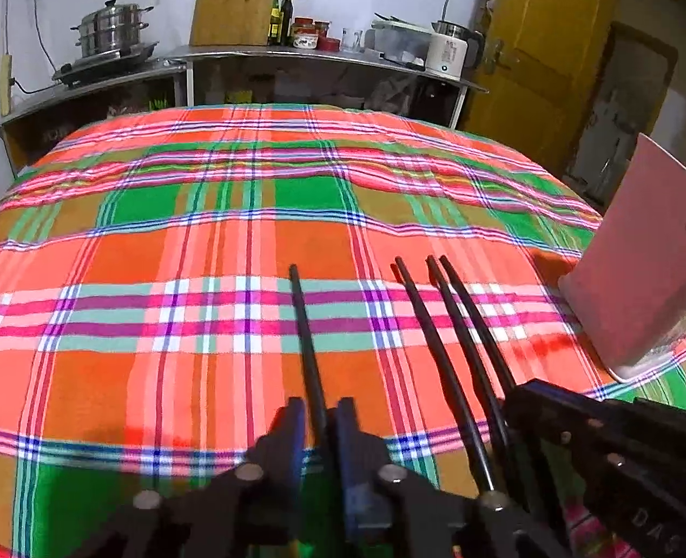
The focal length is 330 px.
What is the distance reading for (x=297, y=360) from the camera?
134 mm

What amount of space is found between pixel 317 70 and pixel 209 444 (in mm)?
1474

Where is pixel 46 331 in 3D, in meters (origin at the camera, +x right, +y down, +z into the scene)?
(-0.143, 0.020, 0.112)

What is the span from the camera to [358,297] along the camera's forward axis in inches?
6.48

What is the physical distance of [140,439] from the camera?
0.10 meters

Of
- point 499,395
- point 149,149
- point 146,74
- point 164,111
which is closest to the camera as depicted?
point 499,395

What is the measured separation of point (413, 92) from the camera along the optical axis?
54.75 inches

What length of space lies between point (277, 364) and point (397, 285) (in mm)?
79

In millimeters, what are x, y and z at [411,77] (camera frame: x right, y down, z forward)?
(325, -932, 1310)

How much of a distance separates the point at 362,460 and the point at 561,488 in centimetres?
11.3

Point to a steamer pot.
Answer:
(113,32)

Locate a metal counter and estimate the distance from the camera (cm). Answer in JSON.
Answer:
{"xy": [324, 59], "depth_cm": 90.7}

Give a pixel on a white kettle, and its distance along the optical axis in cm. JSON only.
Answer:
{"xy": [448, 51], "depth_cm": 97.5}

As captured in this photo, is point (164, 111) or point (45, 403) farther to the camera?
point (164, 111)

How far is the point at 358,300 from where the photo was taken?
0.16 m

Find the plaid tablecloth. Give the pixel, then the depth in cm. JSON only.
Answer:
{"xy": [216, 232], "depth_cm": 17.6}

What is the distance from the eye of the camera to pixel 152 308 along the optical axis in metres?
0.14

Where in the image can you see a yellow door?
(551, 48)

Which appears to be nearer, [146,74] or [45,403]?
[45,403]

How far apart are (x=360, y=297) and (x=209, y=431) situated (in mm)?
94

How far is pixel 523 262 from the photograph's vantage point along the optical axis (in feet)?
0.73

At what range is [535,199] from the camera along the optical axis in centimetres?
31.9
